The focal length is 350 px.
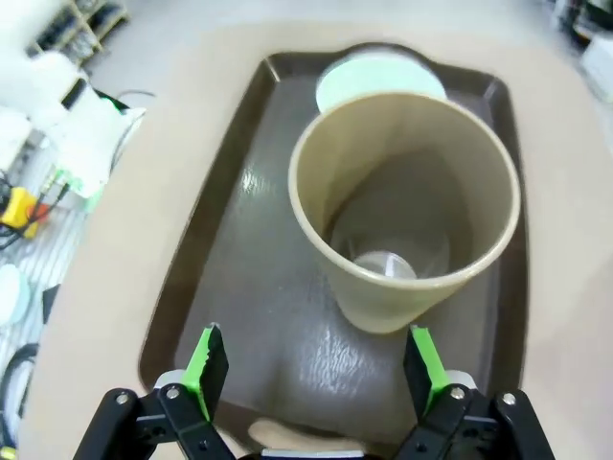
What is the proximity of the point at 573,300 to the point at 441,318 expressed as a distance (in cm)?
13.1

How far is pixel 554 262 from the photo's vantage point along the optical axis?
0.846 ft

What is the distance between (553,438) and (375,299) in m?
0.23

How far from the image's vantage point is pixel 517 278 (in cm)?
23.8

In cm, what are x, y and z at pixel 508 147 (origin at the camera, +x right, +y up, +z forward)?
(19.3, 8.9, 29.4)

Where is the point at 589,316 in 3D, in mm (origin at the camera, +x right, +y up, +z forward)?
(247, -70, 232)

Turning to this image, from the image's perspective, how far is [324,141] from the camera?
0.15 meters

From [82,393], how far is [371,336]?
275 millimetres

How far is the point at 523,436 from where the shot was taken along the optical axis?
69mm

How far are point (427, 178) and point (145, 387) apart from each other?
24.9 cm

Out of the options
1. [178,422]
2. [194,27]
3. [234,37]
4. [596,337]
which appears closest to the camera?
[178,422]

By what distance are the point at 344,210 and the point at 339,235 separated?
2.5 cm

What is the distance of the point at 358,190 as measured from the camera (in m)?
0.20

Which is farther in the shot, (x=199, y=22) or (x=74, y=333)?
(x=199, y=22)

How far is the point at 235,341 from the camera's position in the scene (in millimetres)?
266

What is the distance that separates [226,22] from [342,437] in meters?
2.51

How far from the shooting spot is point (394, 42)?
1.320 ft

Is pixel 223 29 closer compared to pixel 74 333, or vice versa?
pixel 74 333

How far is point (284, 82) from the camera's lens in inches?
15.19

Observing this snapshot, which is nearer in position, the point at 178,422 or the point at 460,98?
the point at 178,422

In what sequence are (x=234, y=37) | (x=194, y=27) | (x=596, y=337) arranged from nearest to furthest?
(x=596, y=337) → (x=234, y=37) → (x=194, y=27)

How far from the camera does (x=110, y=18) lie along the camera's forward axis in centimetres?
220.1

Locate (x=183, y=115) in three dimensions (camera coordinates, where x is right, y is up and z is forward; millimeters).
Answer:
(-158, 152, 394)
